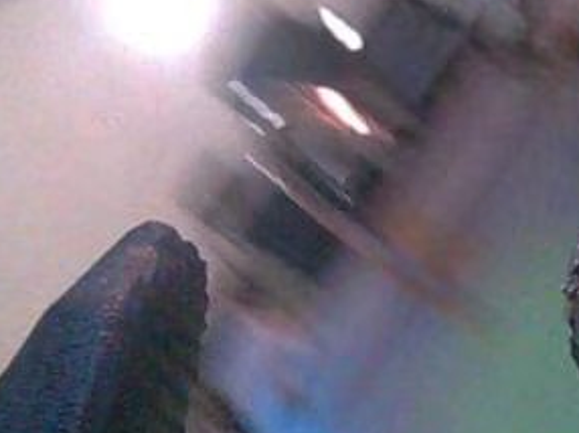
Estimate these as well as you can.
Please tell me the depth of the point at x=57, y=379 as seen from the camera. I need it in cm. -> 7.1 centimetres
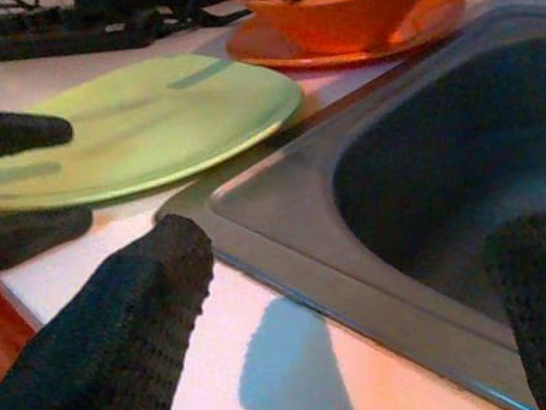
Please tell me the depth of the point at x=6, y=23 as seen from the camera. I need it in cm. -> 63.0 centimetres
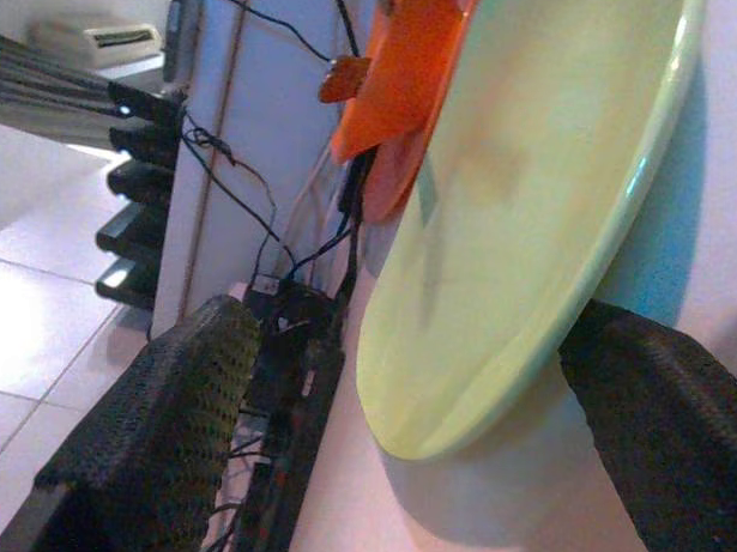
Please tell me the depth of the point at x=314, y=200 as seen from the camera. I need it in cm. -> 62.2 centimetres
